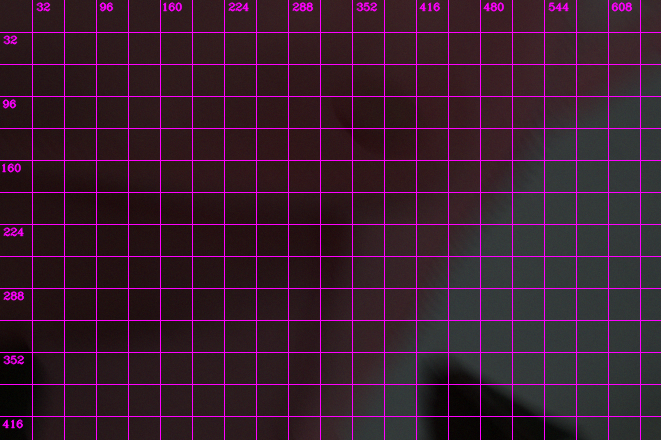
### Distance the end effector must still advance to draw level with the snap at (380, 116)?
about 3.6 cm

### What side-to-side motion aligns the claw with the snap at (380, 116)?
right 3.1 cm

